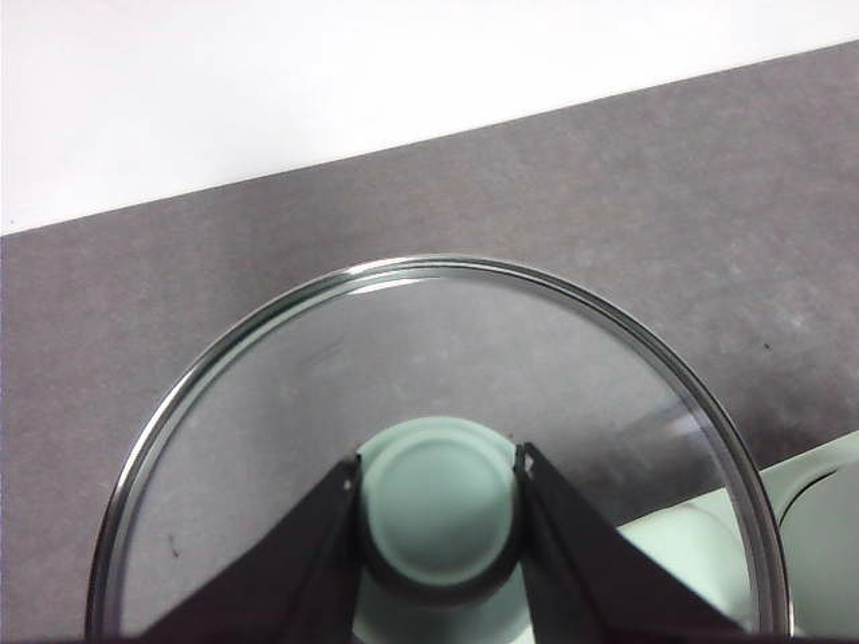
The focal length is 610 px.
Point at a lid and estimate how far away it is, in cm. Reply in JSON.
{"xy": [546, 368], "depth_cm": 43.0}
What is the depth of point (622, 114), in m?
0.602
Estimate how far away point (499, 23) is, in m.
0.481
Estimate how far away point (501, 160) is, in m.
0.567
